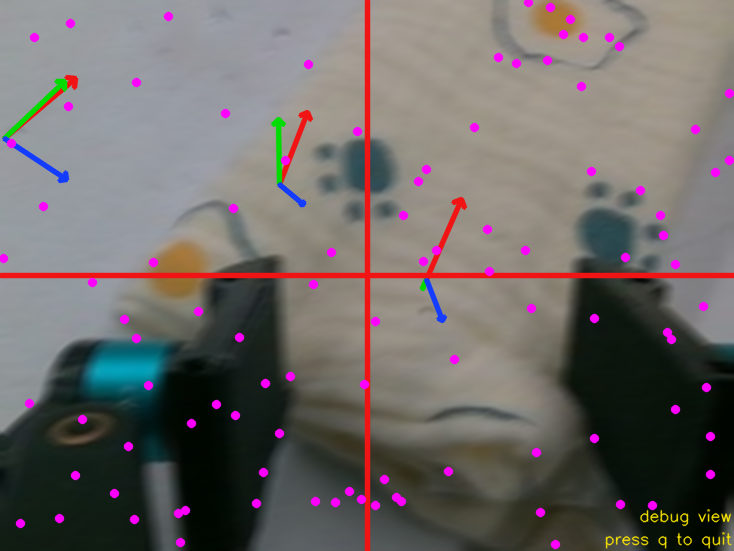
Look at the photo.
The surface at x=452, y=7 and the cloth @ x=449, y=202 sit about 2.3 inches from each other.
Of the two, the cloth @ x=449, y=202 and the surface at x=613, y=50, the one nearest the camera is the cloth @ x=449, y=202.
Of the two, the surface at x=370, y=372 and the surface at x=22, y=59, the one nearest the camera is the surface at x=370, y=372.
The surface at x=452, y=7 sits 5.9 inches from the camera.
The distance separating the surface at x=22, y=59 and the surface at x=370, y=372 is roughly 4.7 inches.
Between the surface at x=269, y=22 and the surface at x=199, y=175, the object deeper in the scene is the surface at x=269, y=22.
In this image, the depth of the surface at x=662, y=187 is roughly 4.8 inches.
